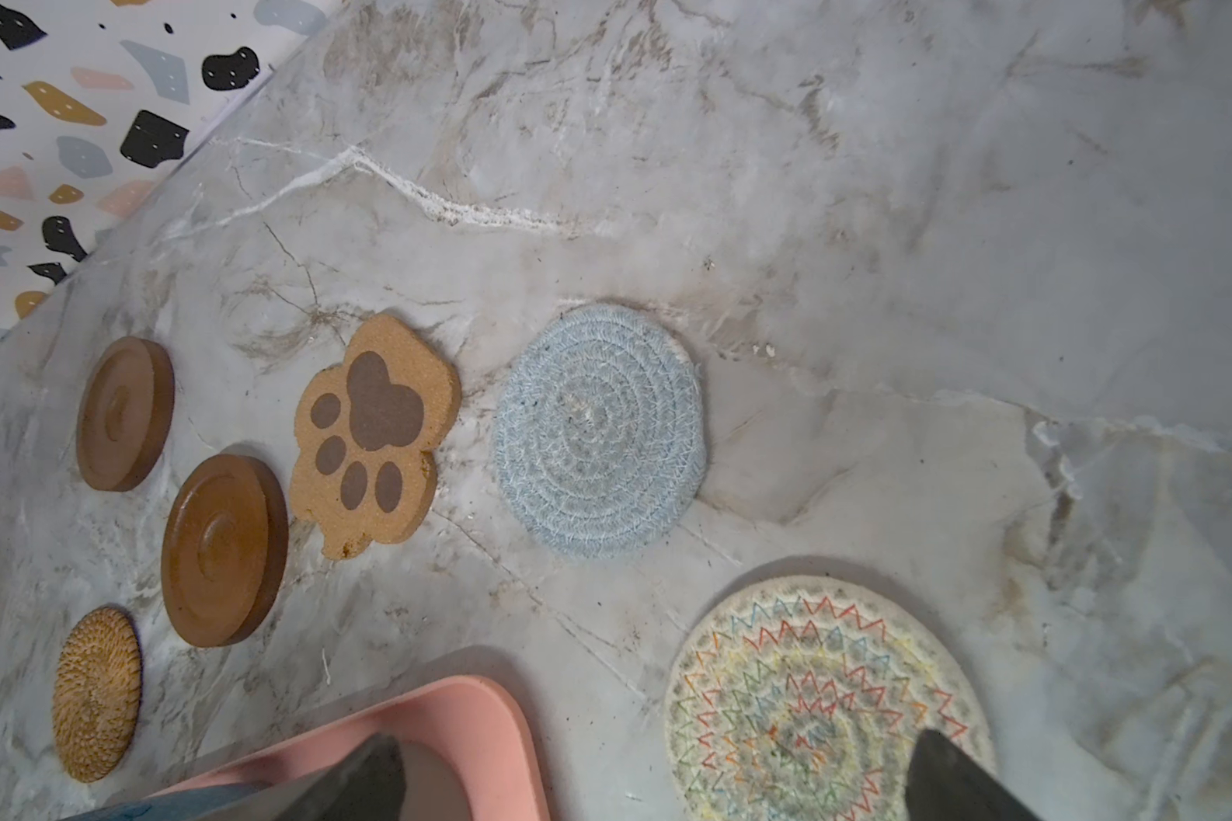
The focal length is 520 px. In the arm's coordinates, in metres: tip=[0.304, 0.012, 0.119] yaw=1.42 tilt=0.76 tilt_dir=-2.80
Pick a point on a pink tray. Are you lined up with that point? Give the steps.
Pink tray: pixel (461, 716)
Going straight down, the gripper lands at: (775, 669)
Error right in the picture ≈ -0.141 m
Error up in the picture ≈ -0.030 m
Picture right, in the arm's axes = (cos(yaw), sin(yaw)) = (cos(1.42), sin(1.42)) = (0.150, 0.989)
Picture up, in the arm's axes = (-sin(yaw), cos(yaw)) = (-0.989, 0.150)
Move = error right · picture right + error up · picture up = -0.141 · (0.150, 0.989) + (-0.030) · (-0.989, 0.150) = (0.009, -0.144) m
Target = tip + move = (0.304, 0.012) + (0.009, -0.144) = (0.313, -0.132) m
Distance to move = √(0.009² + (-0.144)²) = 0.144 m
Lined up (within 0.02 m)? 0.144 ≥ 0.02, so no
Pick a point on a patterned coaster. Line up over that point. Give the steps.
Patterned coaster: pixel (601, 454)
Going straight down, the gripper lands at: (775, 669)
Error right in the picture ≈ -0.073 m
Error up in the picture ≈ 0.078 m
Picture right, in the arm's axes = (cos(yaw), sin(yaw)) = (cos(1.42), sin(1.42)) = (0.150, 0.989)
Picture up, in the arm's axes = (-sin(yaw), cos(yaw)) = (-0.989, 0.150)
Move = error right · picture right + error up · picture up = -0.073 · (0.150, 0.989) + 0.078 · (-0.989, 0.150) = (-0.088, -0.060) m
Target = tip + move = (0.304, 0.012) + (-0.088, -0.060) = (0.216, -0.048) m
Distance to move = √((-0.088)² + (-0.060)²) = 0.107 m
Already lined up (within 0.02 m)? 0.107 ≥ 0.02, so no
